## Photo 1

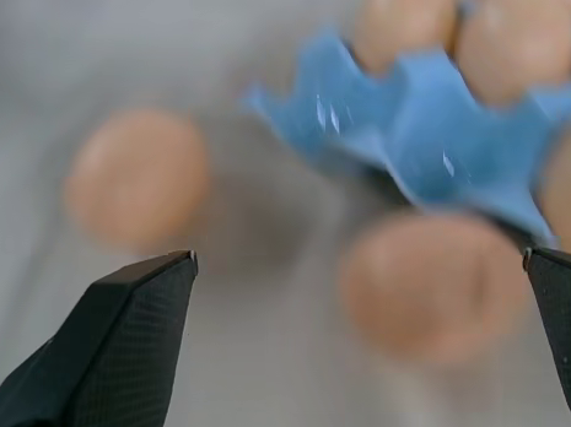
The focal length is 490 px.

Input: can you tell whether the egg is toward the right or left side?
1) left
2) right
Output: 1
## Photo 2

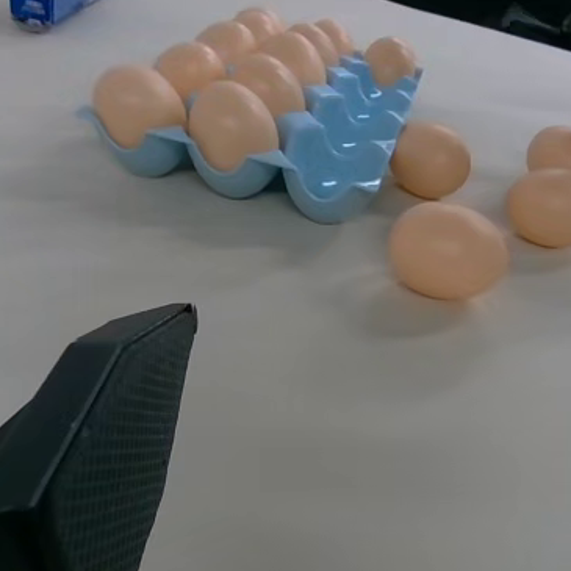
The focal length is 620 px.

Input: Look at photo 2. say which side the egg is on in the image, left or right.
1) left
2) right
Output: 2
